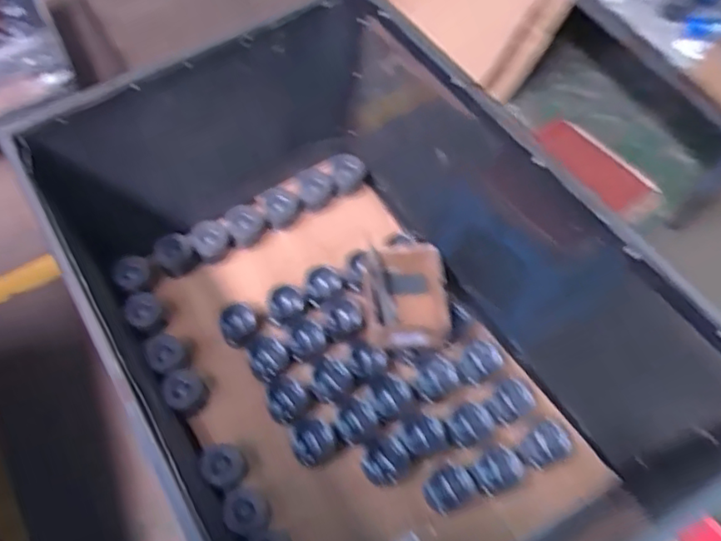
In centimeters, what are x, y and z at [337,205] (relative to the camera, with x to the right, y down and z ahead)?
(-6.3, -15.8, 148.2)

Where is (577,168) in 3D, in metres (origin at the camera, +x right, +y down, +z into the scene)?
(0.425, -0.197, 1.256)

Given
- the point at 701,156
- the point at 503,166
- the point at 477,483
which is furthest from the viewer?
the point at 701,156

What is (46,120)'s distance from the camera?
40.11 inches

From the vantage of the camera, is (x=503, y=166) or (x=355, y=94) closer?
(x=503, y=166)

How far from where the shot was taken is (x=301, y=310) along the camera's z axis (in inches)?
51.39

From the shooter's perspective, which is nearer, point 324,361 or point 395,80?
point 324,361

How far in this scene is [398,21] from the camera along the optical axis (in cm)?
125.4

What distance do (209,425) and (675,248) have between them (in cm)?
181.2

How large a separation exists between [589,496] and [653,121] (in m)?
1.42

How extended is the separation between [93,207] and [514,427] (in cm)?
100.5

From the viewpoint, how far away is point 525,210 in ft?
4.27

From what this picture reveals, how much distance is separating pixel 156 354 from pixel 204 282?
215 mm

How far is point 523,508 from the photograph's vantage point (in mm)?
1141

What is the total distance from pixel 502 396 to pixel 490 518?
242 mm

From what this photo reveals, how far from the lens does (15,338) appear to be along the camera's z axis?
149.3cm

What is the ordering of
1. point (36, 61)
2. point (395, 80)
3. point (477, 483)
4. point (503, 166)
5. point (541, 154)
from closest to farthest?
point (541, 154) → point (477, 483) → point (503, 166) → point (395, 80) → point (36, 61)

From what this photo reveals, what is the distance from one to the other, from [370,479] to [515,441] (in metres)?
0.30

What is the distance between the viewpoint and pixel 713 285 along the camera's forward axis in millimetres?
2113

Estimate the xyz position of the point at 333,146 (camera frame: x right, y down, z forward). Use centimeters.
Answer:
(-7.8, -31.8, 155.6)

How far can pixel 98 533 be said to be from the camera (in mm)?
1300

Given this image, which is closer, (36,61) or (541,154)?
(541,154)

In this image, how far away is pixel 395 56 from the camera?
4.472 feet
